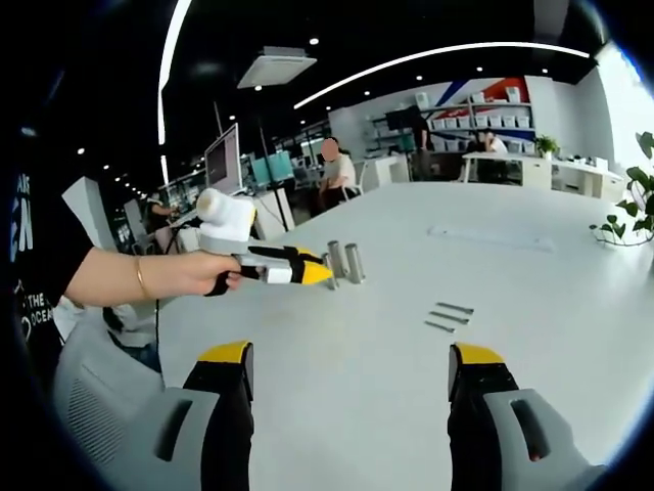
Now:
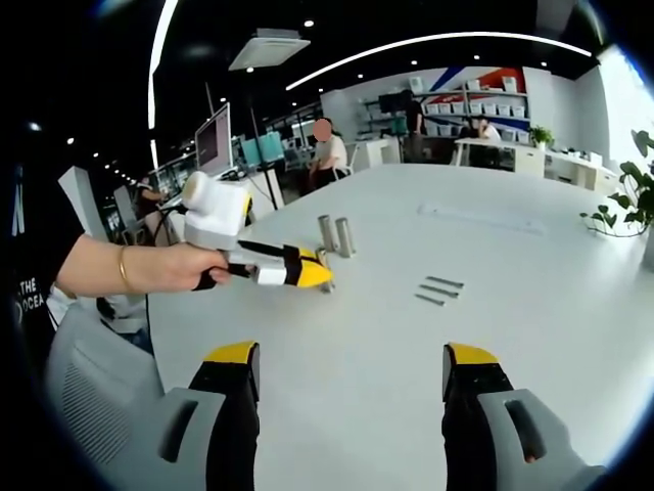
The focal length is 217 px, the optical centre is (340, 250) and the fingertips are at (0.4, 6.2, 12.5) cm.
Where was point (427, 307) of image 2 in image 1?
[437, 334]
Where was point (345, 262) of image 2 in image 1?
[355, 287]
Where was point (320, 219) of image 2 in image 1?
[330, 244]
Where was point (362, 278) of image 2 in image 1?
[371, 303]
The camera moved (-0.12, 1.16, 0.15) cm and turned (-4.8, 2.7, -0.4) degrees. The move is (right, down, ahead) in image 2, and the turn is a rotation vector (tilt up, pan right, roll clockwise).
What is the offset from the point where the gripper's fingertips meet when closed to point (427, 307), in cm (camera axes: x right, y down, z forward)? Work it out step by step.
Same point in image 1: (437, 334)
Lens distortion: too large to triangulate
Estimated depth ≈ 23.3 cm
Right of the camera ≈ 10.1 cm
Down from the camera ≈ 6.7 cm
Offset = (right, down, depth) - fingertips = (10.1, 6.7, 23.3) - (0.4, 6.2, 12.5) = (9.7, 0.5, 10.8) cm
Between the fingers? no
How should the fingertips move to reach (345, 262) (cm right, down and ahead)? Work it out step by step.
Same point in image 1: (355, 287)
Lens distortion: small
With the camera's turn undone = (355, 287) rotated by (4.8, -2.7, 0.4) degrees = (344, 269)
Parallax in y = 269 - 262 = 7 px, too small to triangulate
Estimated depth ≈ 34.9 cm
Right of the camera = (x - centre x) × depth / focal length = (345 - 340) × 34.9 / 217 = 0.8 cm
Down from the camera = (y - centre y) × depth / focal length = (262 - 250) × 34.9 / 217 = 1.9 cm
Offset = (right, down, depth) - fingertips = (0.8, 1.9, 34.9) - (0.4, 6.2, 12.5) = (0.4, -4.3, 22.4) cm
Between the fingers? no
